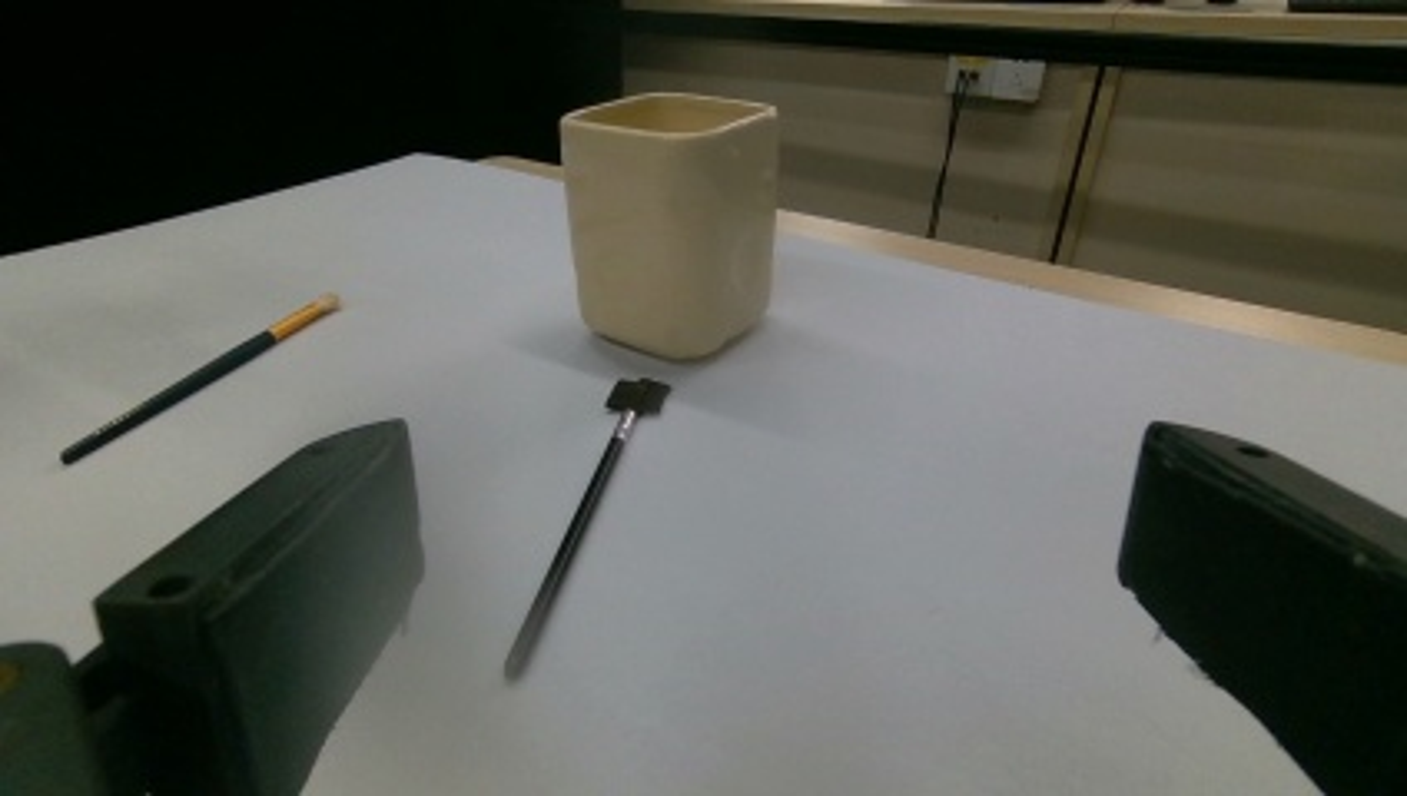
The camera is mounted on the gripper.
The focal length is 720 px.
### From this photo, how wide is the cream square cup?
9.9 centimetres

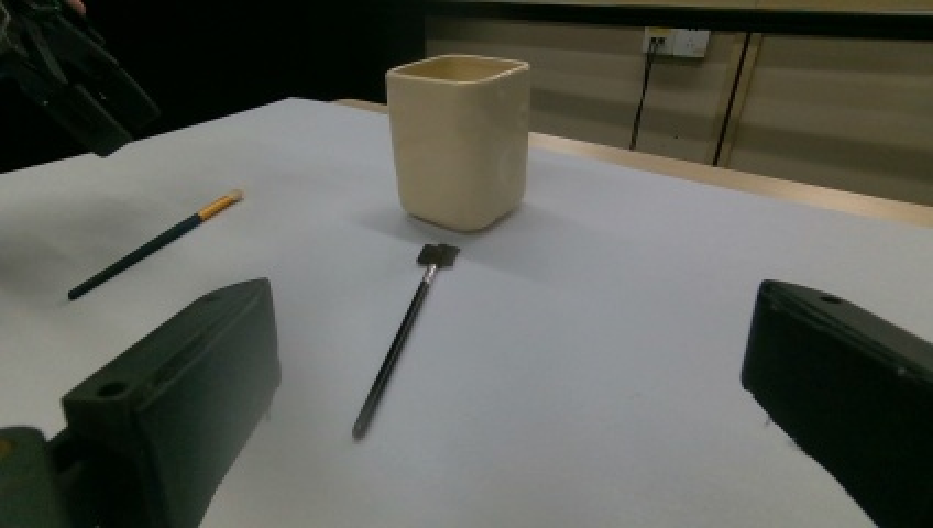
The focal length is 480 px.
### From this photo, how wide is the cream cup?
9.8 centimetres

